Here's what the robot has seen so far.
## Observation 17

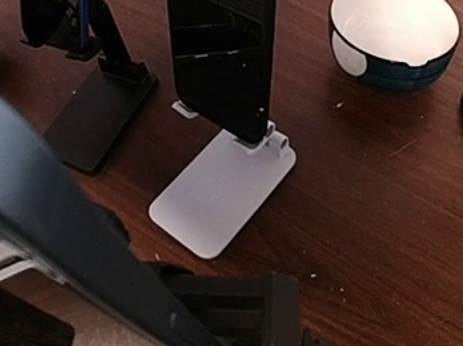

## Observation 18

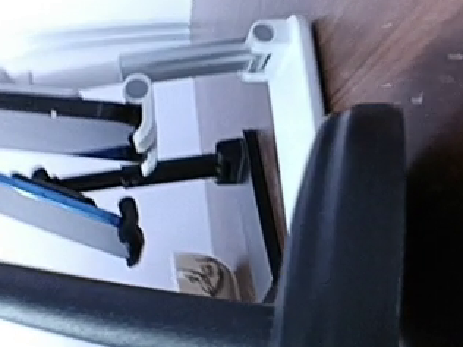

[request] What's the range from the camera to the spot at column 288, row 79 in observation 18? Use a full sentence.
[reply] The depth at the spot at column 288, row 79 in observation 18 is 226 mm.
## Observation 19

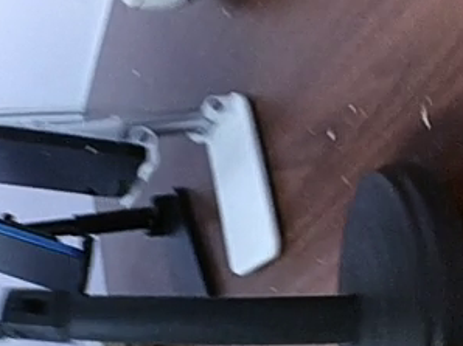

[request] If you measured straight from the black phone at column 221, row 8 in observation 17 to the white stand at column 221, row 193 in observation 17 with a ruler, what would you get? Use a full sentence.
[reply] distance from the black phone at column 221, row 8 in observation 17 to the white stand at column 221, row 193 in observation 17 is roughly 157 mm
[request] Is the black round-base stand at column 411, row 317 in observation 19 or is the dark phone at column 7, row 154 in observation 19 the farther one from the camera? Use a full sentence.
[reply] For the black round-base stand at column 411, row 317 in observation 19 versus the dark phone at column 7, row 154 in observation 19, the deeper object is the dark phone.
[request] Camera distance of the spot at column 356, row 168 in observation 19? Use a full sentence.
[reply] The spot at column 356, row 168 in observation 19 lies at roughly 227 mm from the camera.
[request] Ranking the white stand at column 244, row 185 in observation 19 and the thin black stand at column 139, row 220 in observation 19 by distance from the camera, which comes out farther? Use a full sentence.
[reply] Checking the white stand at column 244, row 185 in observation 19 against the thin black stand at column 139, row 220 in observation 19, the farther from the camera turns out to be the thin black stand.
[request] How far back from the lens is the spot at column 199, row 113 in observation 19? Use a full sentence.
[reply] The camera is separated from the spot at column 199, row 113 in observation 19 by 342 mm.
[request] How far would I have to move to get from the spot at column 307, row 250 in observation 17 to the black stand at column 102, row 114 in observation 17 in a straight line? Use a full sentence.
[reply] The real-world distance between the spot at column 307, row 250 in observation 17 and the black stand at column 102, row 114 in observation 17 is approximately 215 mm.
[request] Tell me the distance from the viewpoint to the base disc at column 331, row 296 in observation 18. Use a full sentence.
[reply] The distance from the camera to the base disc at column 331, row 296 in observation 18 comes out to 71 mm.
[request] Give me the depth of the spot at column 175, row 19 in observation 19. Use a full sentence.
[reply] Seen from the camera, the spot at column 175, row 19 in observation 19 lies at a depth of 413 mm.
